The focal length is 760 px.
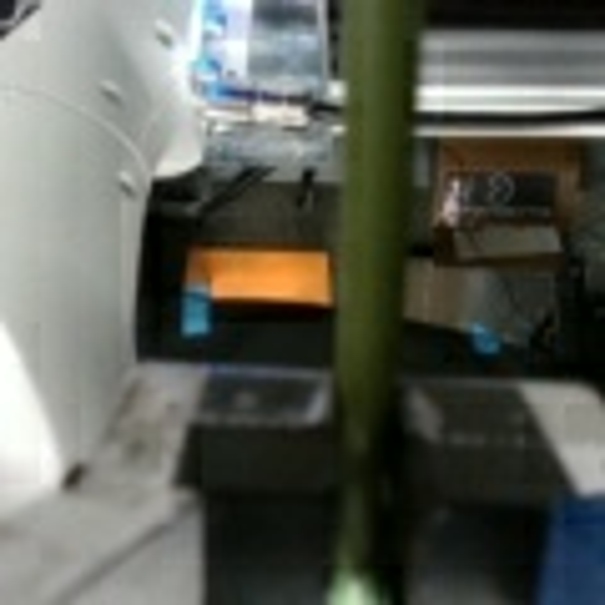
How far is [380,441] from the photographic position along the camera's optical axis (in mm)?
74

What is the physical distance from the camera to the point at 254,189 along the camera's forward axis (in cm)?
202.9

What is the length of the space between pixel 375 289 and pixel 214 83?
1.245ft

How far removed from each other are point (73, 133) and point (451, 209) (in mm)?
1258

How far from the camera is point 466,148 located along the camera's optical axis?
4.874ft

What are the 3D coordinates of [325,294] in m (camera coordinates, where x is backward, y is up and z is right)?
(-2.191, 0.091, -0.005)

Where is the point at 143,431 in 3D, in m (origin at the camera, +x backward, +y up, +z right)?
(-0.062, -0.008, -0.015)

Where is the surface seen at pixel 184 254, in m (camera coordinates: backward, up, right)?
(-2.194, 0.207, -0.411)

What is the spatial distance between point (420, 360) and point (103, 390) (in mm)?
759

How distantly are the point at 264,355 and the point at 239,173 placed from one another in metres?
0.789

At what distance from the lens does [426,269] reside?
2.081 m

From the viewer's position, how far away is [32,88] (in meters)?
0.306

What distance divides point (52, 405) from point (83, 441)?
0.69 inches

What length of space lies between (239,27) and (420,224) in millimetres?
1611

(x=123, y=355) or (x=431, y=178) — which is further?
(x=431, y=178)

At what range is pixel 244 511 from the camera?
2.36 inches

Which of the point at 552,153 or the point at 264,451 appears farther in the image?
the point at 552,153

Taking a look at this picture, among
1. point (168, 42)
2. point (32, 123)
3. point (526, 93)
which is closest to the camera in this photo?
point (32, 123)

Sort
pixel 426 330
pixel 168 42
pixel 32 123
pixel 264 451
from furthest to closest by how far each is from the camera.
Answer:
1. pixel 426 330
2. pixel 168 42
3. pixel 32 123
4. pixel 264 451

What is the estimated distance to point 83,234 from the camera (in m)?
0.300

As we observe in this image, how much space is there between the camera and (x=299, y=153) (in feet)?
1.831

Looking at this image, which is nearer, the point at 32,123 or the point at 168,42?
the point at 32,123

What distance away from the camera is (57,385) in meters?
0.271
